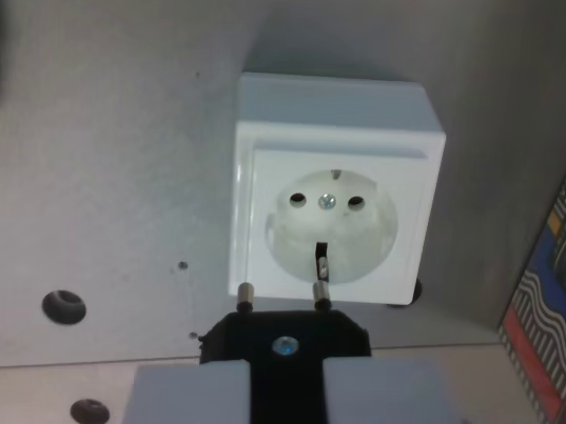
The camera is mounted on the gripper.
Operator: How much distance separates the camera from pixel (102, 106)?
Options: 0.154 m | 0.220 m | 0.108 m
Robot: 0.220 m
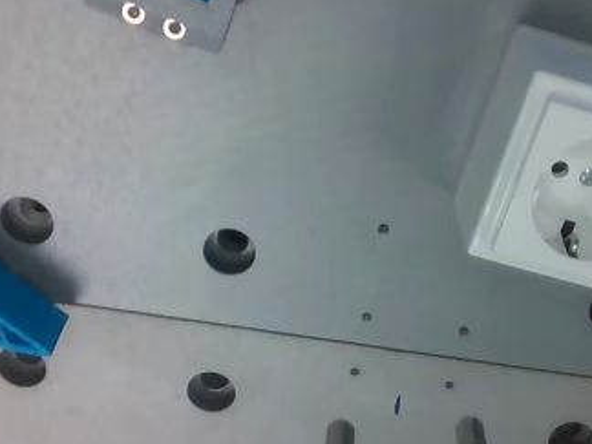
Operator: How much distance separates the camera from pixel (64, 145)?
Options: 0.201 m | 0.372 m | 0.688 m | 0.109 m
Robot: 0.372 m
